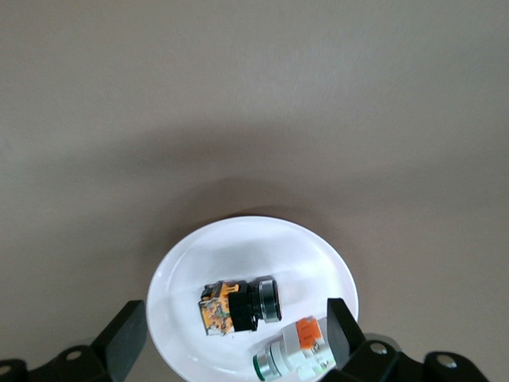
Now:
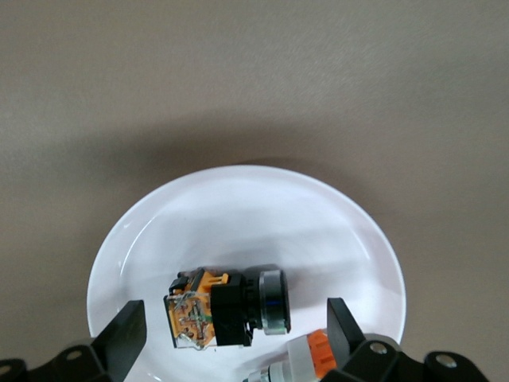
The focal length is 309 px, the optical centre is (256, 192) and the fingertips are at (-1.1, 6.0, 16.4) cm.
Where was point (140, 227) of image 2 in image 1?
[177, 258]
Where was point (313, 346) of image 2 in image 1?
[299, 329]
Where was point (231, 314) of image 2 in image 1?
[242, 311]
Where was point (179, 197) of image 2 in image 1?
[202, 237]
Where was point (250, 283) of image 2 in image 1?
[253, 290]
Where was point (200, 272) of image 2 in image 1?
[220, 284]
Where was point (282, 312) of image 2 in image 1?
[275, 307]
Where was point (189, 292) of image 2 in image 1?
[214, 298]
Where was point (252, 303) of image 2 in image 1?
[255, 303]
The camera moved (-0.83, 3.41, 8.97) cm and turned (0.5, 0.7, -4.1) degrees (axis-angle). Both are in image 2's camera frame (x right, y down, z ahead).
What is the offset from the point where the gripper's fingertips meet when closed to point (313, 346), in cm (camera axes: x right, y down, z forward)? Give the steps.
In image 1: (299, 329)
Lens distortion: small
Without the rotation = (299, 329) rotated by (-0.5, -0.7, 4.1) degrees = (285, 335)
Shift in x = 285 - 313 = -28 px
Pixels from centre = 285 - 256 = 29 px
Depth = (focal length × move right - pixels from centre × move ahead) / shift = (309 × (-0.83) - 29 × 8.97) / (-28) = (-256.47 - 260.13) / (-28) = -516.6 / (-28) = 18.4 cm
Right of the camera ≈ 3.5 cm
Down from the camera ≈ 9.3 cm
From the fingertips = (right, down, depth) - fingertips = (3.5, 9.3, 18.4) - (-1.1, 6.0, 16.4) = (4.6, 3.3, 2.0) cm
Between the fingers? no
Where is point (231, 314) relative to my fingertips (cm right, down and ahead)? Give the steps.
In image 1: (242, 311)
Lens distortion: small
Without the rotation = (242, 311) rotated by (-0.5, -0.7, 4.1) degrees = (230, 313)
Shift in x = 230 - 231 = -1 px, too small to triangulate
Estimated depth ≈ 16.5 cm
Right of the camera = (x - centre x) × depth / focal length = (231 - 256) × 16.5 / 309 = -1.3 cm
Down from the camera = (y - centre y) × depth / focal length = (314 - 192) × 16.5 / 309 = 6.5 cm
From the fingertips = (right, down, depth) - fingertips = (-1.3, 6.5, 16.5) - (-1.1, 6.0, 16.4) = (-0.2, 0.5, 0.1) cm
Between the fingers? yes
